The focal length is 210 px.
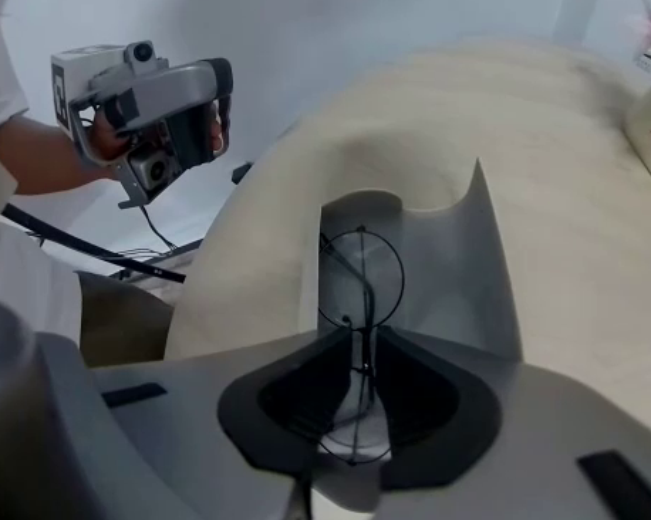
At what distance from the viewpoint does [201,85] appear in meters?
0.09

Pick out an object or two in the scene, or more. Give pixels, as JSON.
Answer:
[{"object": "case", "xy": [448, 277]}]

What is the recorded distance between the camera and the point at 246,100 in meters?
0.47

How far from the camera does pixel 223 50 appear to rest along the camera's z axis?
1.109 feet

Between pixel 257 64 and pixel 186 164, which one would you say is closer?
pixel 186 164

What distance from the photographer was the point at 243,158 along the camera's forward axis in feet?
2.12

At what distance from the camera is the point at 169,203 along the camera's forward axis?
0.81 meters

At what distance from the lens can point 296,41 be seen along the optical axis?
0.34 meters

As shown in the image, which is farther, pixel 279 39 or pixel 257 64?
pixel 257 64

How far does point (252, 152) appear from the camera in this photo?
0.63 m

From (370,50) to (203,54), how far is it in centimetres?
39.2

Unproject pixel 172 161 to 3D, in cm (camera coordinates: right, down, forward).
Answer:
(-14.0, -8.0, 16.5)

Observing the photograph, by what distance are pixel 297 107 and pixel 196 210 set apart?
62.6cm

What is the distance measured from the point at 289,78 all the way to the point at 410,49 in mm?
312

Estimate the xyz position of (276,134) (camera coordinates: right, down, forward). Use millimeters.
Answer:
(-159, -366, 579)

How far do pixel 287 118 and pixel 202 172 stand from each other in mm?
358

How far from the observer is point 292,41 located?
33.6 cm
